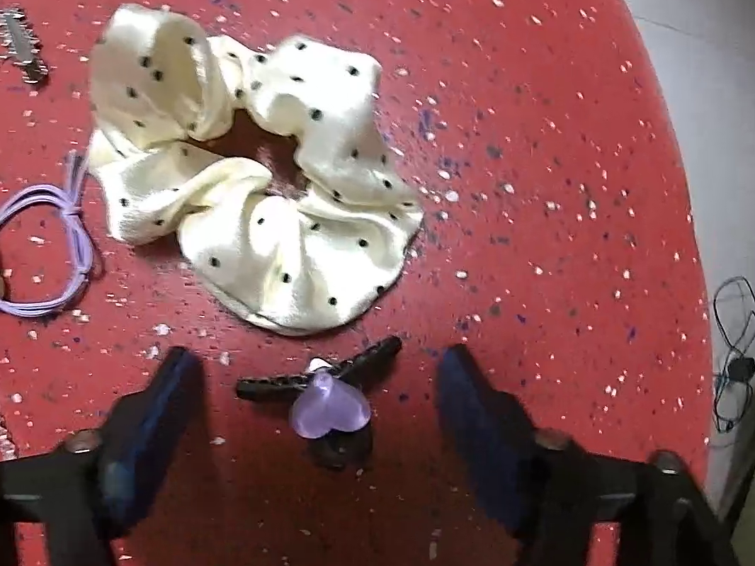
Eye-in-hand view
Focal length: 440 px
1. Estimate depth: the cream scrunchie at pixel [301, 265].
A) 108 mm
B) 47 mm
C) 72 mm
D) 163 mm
A
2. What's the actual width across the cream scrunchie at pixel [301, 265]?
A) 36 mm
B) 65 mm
B
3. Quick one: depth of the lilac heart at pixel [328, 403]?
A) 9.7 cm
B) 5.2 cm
A
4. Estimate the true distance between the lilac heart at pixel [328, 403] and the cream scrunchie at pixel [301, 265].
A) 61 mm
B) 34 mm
B
